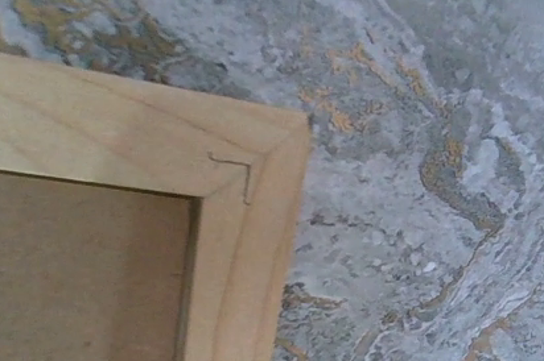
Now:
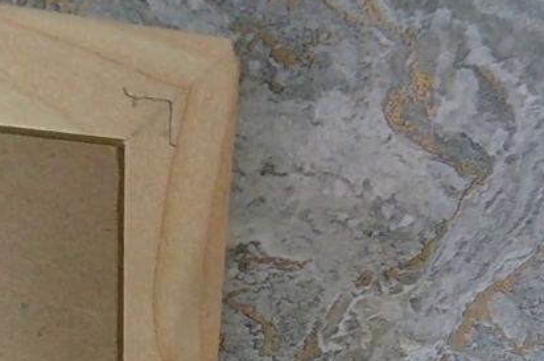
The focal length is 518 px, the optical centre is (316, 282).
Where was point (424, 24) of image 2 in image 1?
[459, 101]
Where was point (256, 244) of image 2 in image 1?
[300, 285]
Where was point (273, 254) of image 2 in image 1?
[314, 295]
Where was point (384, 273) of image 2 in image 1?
[407, 312]
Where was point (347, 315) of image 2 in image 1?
[373, 348]
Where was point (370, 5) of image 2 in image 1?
[417, 83]
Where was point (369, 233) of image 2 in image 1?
[397, 277]
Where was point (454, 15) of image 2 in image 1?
[484, 94]
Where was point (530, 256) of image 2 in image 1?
[527, 298]
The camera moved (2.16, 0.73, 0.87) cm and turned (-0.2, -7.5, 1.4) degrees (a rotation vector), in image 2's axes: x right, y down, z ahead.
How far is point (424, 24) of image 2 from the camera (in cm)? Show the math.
Match in image 1: (459, 101)
Lens distortion: small
With the camera's turn undone = (459, 101) rotated by (0.2, 7.5, -1.4) degrees = (531, 86)
Disparity in x = 531 - 424 = 107 px
Pixels from centre = 531 - 316 = 215 px
Depth = (focal length * move right - pixels from centre * move ahead) / disparity = (518 * 2.16 - 215 * 0.87) / 107 = (1118.88 - 187.05) / 107 = 931.83 / 107 = 8.7 cm
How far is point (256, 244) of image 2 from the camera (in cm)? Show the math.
Match in image 1: (300, 285)
Lens distortion: small
With the camera's turn undone = (300, 285) rotated by (0.2, 7.5, -1.4) degrees = (368, 283)
Disparity in x = 368 - 256 = 112 px
Pixels from centre = 368 - 316 = 52 px
Depth = (focal length * move right - pixels from centre * move ahead) / disparity = (518 * 2.16 - 52 * 0.87) / 112 = (1118.88 - 45.24) / 112 = 1073.64 / 112 = 9.6 cm
